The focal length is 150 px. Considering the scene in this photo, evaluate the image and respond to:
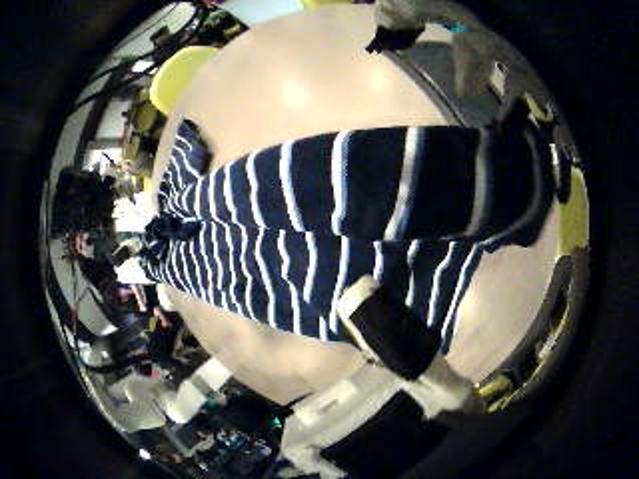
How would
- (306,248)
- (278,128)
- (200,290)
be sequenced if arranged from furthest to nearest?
(200,290) > (278,128) > (306,248)

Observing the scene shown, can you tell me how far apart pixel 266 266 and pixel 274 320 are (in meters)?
0.055

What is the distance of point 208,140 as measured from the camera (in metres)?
0.176

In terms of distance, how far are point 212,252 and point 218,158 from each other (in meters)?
0.130

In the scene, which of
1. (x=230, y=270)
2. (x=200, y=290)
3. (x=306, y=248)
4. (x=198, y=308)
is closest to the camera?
(x=306, y=248)

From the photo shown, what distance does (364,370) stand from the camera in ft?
0.479

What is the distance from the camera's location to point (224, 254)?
17.1cm

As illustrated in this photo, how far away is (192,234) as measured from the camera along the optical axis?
0.183m

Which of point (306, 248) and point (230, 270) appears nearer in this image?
point (306, 248)

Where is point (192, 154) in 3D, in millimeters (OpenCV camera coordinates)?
(-194, -130, 179)

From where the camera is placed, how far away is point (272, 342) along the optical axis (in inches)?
7.49

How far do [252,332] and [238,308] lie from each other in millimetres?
70

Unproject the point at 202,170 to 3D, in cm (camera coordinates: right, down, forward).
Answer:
(-17.0, -10.0, 18.5)

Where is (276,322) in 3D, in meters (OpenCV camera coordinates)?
(-0.031, 0.071, 0.111)

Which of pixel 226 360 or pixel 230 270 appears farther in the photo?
pixel 226 360

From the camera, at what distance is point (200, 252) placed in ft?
0.620

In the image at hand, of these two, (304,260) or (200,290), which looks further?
(200,290)

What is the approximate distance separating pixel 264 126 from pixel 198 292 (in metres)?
0.261

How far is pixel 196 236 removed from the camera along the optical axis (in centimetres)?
18.8

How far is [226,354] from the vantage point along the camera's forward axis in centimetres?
26.3

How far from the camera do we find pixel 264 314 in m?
0.147

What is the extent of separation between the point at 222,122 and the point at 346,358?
1.175 feet

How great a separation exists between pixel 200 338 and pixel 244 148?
48.6cm
